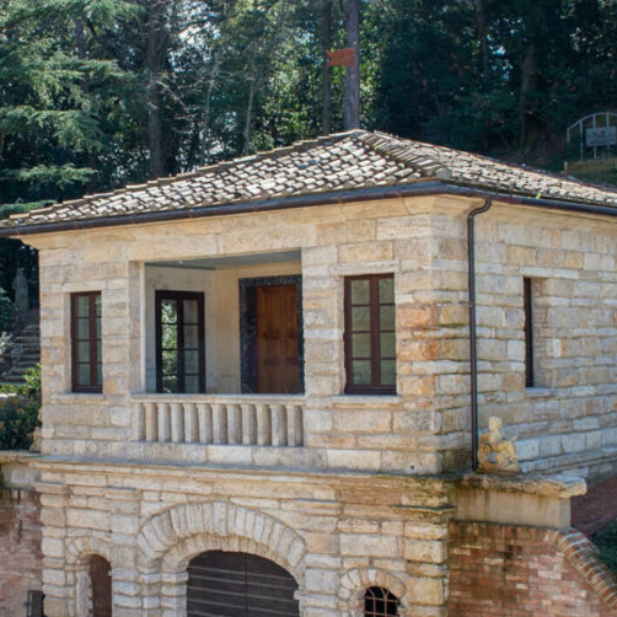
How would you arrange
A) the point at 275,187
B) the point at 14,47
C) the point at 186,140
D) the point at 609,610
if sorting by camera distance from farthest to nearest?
the point at 186,140, the point at 14,47, the point at 275,187, the point at 609,610

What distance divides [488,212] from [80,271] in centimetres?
605

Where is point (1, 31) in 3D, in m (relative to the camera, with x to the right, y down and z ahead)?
(-6.92, -6.25, 24.67)

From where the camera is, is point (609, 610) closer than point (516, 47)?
Yes

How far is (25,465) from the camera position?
16.7 m

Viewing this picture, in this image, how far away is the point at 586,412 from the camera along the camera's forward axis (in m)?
14.7

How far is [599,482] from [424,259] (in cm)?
462

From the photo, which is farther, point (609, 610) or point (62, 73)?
point (62, 73)

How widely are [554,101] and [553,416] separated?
24.9 metres

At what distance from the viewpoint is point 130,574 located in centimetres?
1484

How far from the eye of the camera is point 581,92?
37.5 meters

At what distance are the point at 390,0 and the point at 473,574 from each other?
87.5ft

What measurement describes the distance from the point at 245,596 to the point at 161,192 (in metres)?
5.64

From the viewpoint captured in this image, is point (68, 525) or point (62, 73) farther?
point (62, 73)

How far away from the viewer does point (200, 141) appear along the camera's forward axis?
37093 millimetres

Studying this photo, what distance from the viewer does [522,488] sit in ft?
38.1

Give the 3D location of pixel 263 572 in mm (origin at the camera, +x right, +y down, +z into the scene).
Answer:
(-580, 3399, 14089)

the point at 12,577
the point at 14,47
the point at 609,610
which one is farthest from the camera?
the point at 14,47

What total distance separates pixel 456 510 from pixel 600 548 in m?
1.69

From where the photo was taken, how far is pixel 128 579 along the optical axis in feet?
48.7

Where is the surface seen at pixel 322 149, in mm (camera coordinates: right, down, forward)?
(199, -2278, 15807)

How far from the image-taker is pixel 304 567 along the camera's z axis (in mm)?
13197

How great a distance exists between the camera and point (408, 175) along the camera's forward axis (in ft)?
40.8
